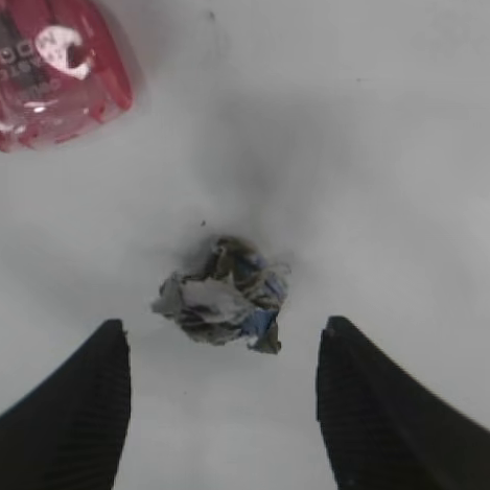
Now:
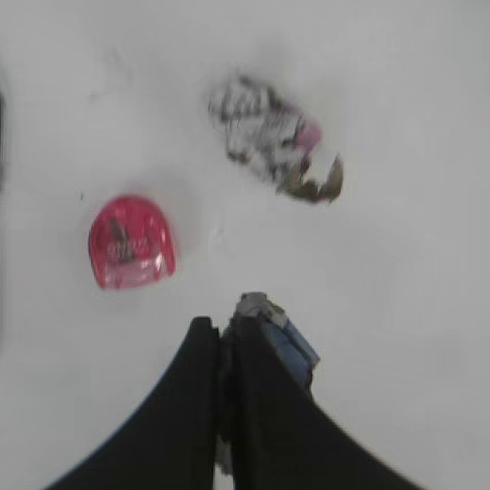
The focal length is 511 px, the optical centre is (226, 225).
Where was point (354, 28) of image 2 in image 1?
out of view
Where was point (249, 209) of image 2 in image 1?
out of view
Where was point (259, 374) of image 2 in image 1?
on the gripper
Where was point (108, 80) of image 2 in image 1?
out of view
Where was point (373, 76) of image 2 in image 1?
out of view
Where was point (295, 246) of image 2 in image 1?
[360, 33]
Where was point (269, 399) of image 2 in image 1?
on the gripper
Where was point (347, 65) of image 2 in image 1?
out of view
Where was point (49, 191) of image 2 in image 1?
out of view
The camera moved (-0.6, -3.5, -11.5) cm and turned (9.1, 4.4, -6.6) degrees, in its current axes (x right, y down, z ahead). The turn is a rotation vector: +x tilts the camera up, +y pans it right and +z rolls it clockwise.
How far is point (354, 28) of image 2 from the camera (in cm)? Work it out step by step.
Match in image 1: out of view, so can't triangulate
Estimated depth ~ 22.9 cm
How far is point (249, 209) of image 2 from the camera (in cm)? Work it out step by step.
Match in image 1: out of view, so can't triangulate
Estimated depth ~ 24.9 cm
